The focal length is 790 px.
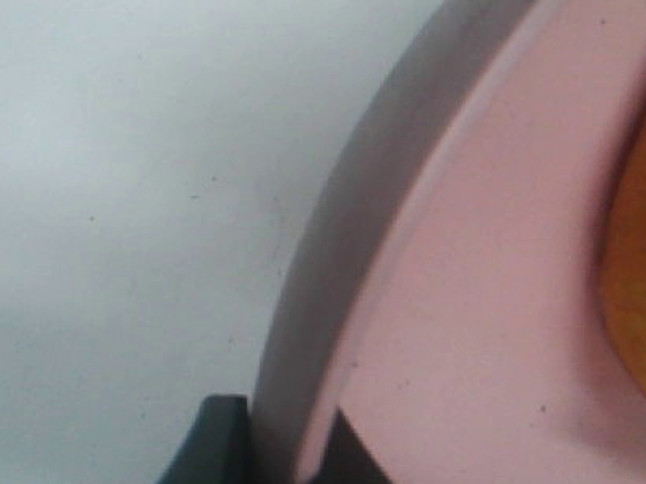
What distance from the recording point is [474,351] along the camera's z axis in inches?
4.95

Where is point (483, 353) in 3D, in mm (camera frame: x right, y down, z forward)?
(25, 18, 127)

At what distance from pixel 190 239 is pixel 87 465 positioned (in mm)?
81

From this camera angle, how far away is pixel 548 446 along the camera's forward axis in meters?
0.141

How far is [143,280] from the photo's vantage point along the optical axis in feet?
0.775

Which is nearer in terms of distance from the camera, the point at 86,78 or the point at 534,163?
the point at 534,163

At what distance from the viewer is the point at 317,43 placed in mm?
238

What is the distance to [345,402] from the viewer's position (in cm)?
11.0

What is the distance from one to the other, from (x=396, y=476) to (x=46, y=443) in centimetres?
15.4

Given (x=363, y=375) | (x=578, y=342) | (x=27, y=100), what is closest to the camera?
(x=363, y=375)

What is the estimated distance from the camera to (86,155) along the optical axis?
215mm

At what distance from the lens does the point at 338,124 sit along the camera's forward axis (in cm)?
25.1

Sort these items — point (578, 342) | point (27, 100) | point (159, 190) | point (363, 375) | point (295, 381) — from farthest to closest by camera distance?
point (159, 190) → point (27, 100) → point (578, 342) → point (363, 375) → point (295, 381)

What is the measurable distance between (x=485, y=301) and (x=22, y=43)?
13.9cm

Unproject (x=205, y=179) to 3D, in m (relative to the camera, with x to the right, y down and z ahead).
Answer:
(-0.035, -0.019, 0.235)

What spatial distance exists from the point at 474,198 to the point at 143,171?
13.3 centimetres

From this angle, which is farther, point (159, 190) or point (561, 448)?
point (159, 190)

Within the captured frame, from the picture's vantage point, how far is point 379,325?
111 mm

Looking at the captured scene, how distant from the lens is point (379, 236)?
0.261 feet

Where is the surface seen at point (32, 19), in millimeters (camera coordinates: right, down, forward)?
(-73, -56, 196)

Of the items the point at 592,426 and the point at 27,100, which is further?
the point at 27,100

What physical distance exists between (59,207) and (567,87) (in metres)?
0.147

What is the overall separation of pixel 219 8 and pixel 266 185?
2.19 inches
